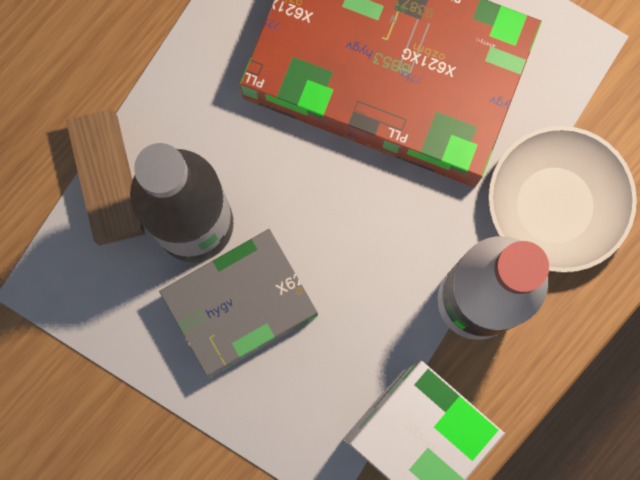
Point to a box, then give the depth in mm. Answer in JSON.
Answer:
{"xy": [238, 303], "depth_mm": 994}

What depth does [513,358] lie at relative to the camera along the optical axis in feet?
3.370

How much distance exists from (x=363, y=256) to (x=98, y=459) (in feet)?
0.816

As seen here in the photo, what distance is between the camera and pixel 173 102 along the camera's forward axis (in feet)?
3.442

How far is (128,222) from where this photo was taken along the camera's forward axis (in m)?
1.011

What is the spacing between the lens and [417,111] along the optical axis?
0.998 metres

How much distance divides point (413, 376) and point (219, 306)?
22.4 cm

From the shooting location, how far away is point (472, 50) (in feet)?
3.295

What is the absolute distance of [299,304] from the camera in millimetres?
994

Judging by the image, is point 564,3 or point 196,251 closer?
point 196,251

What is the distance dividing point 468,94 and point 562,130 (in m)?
0.076

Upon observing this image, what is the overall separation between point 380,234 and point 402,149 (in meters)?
0.071

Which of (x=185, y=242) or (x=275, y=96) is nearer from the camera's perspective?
(x=185, y=242)

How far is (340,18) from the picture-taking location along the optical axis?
1007 millimetres

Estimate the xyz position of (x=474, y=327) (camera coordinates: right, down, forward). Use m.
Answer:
(0.105, 0.060, 0.935)

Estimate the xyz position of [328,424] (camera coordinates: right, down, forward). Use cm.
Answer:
(0.6, 13.7, 101.8)

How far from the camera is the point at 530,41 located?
1005mm

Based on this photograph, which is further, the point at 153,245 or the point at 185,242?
the point at 153,245
